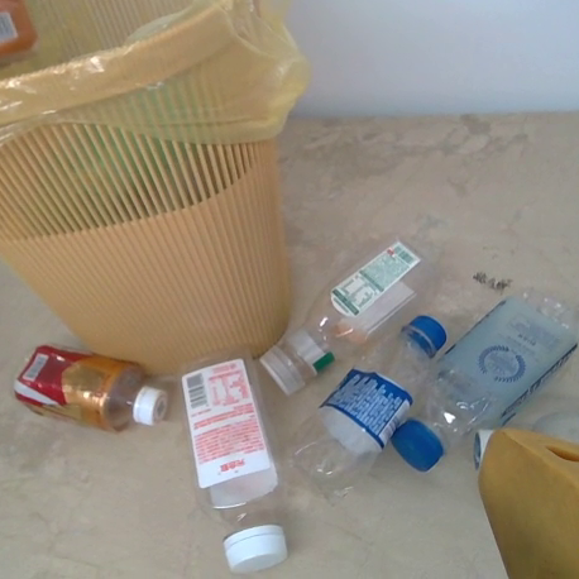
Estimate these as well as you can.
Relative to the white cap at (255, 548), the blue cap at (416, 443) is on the right in the image.
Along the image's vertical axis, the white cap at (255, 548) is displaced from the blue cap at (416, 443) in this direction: down.
